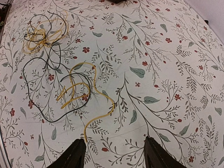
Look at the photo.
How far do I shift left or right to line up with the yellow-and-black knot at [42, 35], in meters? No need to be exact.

It's 0.19m left.

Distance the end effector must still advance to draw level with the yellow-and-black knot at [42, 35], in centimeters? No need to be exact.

Approx. 24cm.

